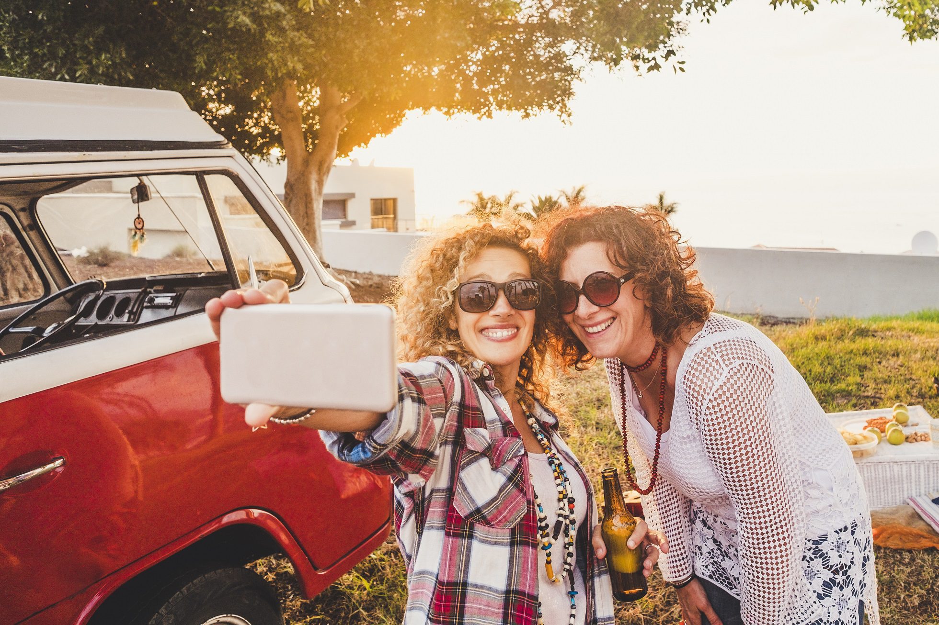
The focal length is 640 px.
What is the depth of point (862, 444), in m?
4.04
